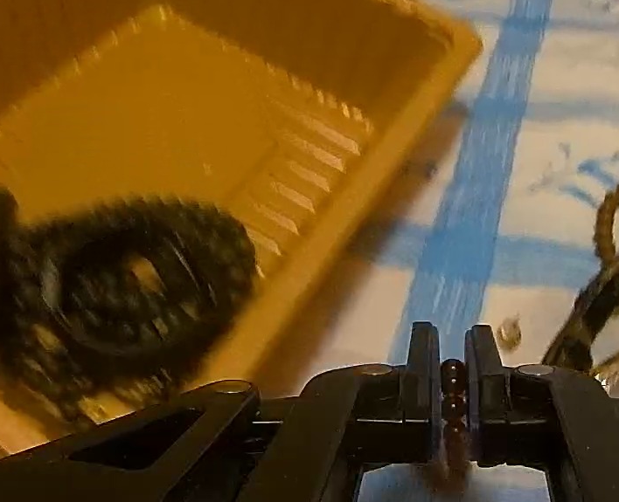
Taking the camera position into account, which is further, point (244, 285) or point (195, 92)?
point (195, 92)

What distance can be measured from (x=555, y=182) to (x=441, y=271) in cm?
7.7

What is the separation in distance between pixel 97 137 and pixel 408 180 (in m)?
0.161

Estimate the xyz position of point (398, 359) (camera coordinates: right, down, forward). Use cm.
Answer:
(3.2, 4.0, 23.7)

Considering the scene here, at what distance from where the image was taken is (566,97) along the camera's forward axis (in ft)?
1.113

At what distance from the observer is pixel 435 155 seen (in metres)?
0.321

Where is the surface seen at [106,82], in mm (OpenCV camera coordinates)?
(-117, -90, 346)

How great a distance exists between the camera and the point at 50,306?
22.4 centimetres

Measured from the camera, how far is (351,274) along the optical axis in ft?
0.897

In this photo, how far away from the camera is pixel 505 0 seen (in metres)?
0.447

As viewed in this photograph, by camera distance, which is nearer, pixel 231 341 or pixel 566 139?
pixel 231 341

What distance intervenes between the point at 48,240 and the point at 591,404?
8.66 inches

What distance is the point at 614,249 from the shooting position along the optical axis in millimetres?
249

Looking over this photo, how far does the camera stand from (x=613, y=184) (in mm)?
280

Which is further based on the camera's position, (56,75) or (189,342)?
(56,75)

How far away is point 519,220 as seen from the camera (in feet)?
0.906
